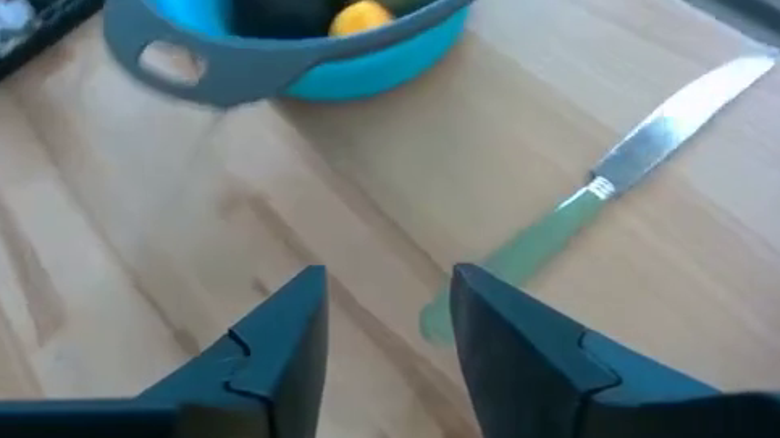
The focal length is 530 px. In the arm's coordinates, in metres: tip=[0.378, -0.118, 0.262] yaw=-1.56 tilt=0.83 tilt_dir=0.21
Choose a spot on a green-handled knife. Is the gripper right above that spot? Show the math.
Green-handled knife: at (596, 197)
Where the gripper would land: (456, 409)
Offset right in the image ~ 0.076 m
Offset up in the image ~ 0.075 m
Image right, in the arm's axes = (cos(yaw), sin(yaw)) = (cos(-1.56), sin(-1.56)) = (0.011, -1.000)
Image up, in the arm's axes = (-sin(yaw), cos(yaw)) = (1.000, 0.011)
Move = offset right * image right + offset up * image up = 0.076 * (0.011, -1.000) + 0.075 * (1.000, 0.011) = (0.076, -0.075) m
Goal = tip + move = (0.378, -0.118) + (0.076, -0.075) = (0.454, -0.193) m
Length of the move = sqrt(0.076**2 + (-0.075)**2) = 0.107 m
Lined up (within 0.02 m)? 0.107 >= 0.02, so no
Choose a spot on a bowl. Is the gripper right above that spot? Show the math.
Bowl: at (323, 52)
Where the gripper would land: (456, 409)
Offset right in the image ~ -0.029 m
Offset up in the image ~ 0.104 m
Image right, in the arm's axes = (cos(yaw), sin(yaw)) = (cos(-1.56), sin(-1.56)) = (0.011, -1.000)
Image up, in the arm's axes = (-sin(yaw), cos(yaw)) = (1.000, 0.011)
Move = offset right * image right + offset up * image up = -0.029 * (0.011, -1.000) + 0.104 * (1.000, 0.011) = (0.104, 0.030) m
Goal = tip + move = (0.378, -0.118) + (0.104, 0.030) = (0.482, -0.088) m
Length of the move = sqrt(0.104**2 + 0.030**2) = 0.108 m
Lined up (within 0.02 m)? 0.108 >= 0.02, so no
